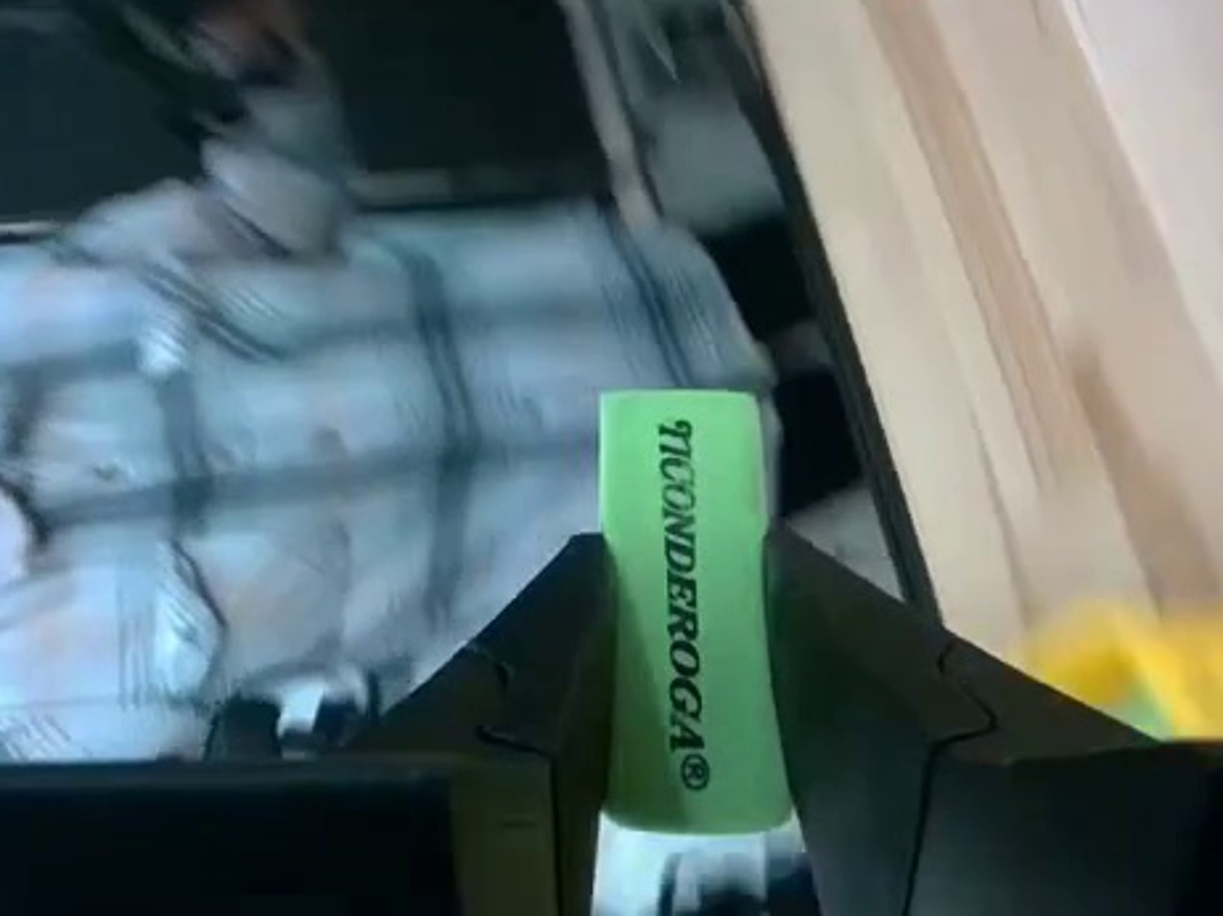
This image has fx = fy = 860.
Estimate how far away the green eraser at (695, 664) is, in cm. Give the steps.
Real size ~ 5.1 cm
Edges: (691, 394), (699, 833)
Size in pixels = sqrt((699 - 691)**2 + (833 - 394)**2) = 439 px
Depth = focal length * real size / size in pixels = 860 * 5.1 / 439 = 10.0 cm
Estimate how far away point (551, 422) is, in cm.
68.8
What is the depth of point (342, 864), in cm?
3.4
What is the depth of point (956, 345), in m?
0.311
